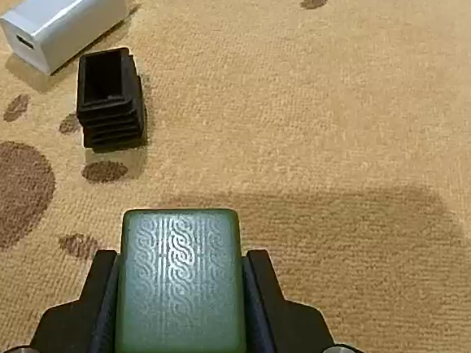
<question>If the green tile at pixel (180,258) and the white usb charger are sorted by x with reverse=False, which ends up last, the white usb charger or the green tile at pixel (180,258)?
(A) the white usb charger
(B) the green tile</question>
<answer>B</answer>
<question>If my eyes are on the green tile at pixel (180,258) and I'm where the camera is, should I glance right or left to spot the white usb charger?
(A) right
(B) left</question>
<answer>B</answer>
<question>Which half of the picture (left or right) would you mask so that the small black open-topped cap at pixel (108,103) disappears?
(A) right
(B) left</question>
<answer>B</answer>
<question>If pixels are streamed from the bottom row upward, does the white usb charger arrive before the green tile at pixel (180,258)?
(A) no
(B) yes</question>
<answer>A</answer>
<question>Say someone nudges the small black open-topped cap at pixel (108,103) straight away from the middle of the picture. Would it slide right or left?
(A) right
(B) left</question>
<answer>B</answer>
